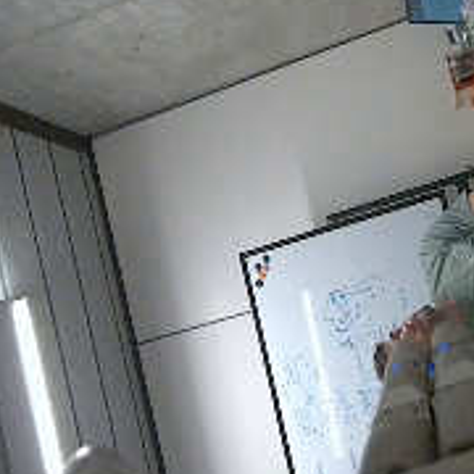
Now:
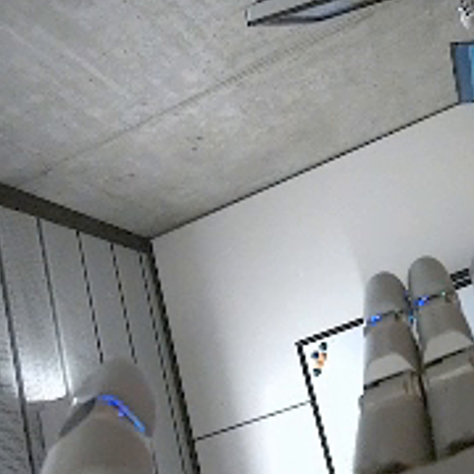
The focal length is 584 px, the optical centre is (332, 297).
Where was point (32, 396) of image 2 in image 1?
out of view
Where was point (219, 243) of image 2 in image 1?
[164, 147]
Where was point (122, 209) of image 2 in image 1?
[59, 106]
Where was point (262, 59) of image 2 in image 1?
out of view
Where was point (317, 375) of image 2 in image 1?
[259, 286]
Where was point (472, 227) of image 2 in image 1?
[418, 149]
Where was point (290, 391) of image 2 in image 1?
[233, 300]
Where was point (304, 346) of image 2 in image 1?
[247, 257]
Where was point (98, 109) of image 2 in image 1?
[30, 0]
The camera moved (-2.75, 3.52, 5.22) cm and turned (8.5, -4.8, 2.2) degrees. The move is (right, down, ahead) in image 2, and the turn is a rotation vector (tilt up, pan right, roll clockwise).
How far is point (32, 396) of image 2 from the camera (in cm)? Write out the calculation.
Same point in image 1: out of view, so can't triangulate
Depth by eye ≈ 175.6 cm
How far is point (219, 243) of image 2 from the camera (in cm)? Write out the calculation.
Same point in image 1: (164, 147)
Lens distortion: small, but non-square pixels can throw off triangulation
Depth by eye ≈ 249.6 cm
